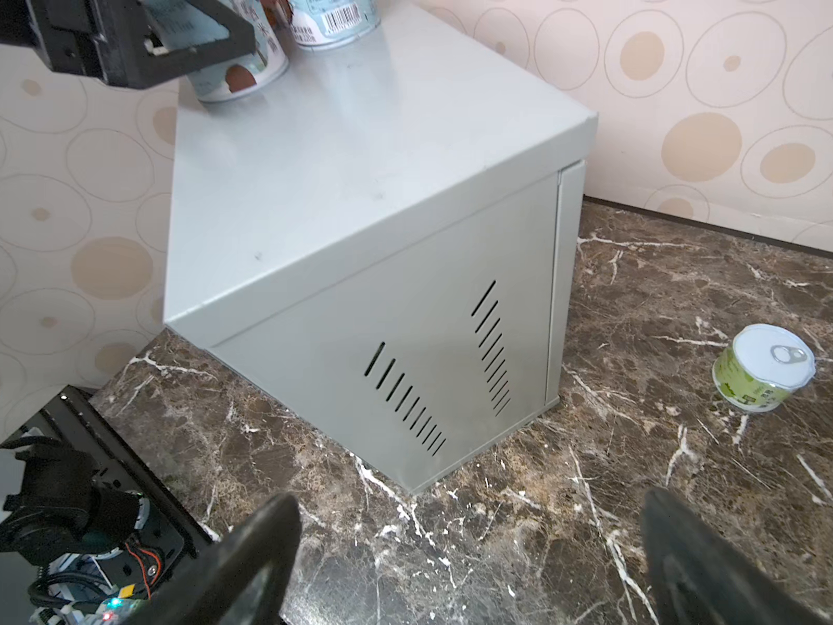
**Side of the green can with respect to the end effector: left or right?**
right

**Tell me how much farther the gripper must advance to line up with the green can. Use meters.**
0.250

